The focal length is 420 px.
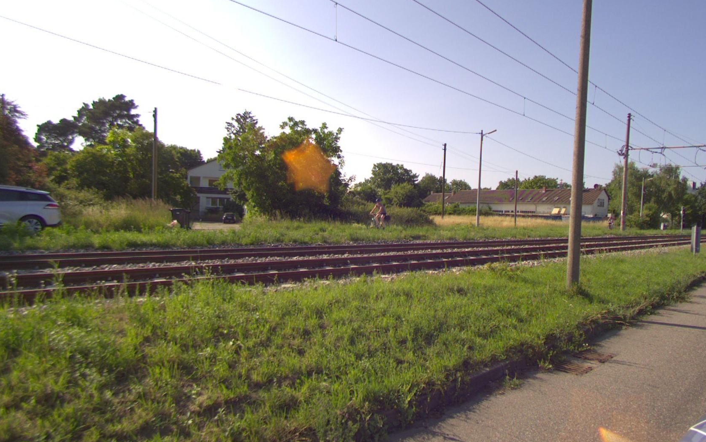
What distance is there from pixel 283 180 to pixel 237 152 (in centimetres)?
394

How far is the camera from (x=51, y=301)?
4415mm

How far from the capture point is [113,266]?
279 inches

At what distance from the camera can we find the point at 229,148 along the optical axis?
104ft

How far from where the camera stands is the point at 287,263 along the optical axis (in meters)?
8.11

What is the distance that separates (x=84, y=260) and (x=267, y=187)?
26042mm

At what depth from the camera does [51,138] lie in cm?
7215

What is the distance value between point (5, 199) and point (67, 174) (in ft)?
66.3

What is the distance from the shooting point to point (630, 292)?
7860mm

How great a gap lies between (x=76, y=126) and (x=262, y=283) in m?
85.3

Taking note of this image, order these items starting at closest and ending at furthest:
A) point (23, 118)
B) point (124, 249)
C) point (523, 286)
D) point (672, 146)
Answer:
point (523, 286) < point (124, 249) < point (23, 118) < point (672, 146)

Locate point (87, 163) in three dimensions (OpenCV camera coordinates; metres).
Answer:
(-18.70, -3.91, 30.24)

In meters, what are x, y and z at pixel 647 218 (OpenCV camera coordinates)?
(46.09, -0.43, 64.35)

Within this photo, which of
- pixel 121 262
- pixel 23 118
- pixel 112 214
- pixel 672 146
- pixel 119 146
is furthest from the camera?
pixel 672 146

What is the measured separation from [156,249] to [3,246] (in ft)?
9.03

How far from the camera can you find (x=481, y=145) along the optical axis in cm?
3412

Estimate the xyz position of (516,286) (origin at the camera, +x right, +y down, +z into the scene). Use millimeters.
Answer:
(2778, 1076, 7049)

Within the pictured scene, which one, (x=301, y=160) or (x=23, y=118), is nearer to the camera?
(x=23, y=118)

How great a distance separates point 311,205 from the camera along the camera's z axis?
34437 millimetres

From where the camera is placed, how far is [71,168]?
3002cm

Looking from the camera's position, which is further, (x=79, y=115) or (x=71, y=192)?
(x=79, y=115)

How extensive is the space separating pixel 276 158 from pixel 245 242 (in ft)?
85.4

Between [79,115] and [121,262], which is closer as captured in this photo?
[121,262]
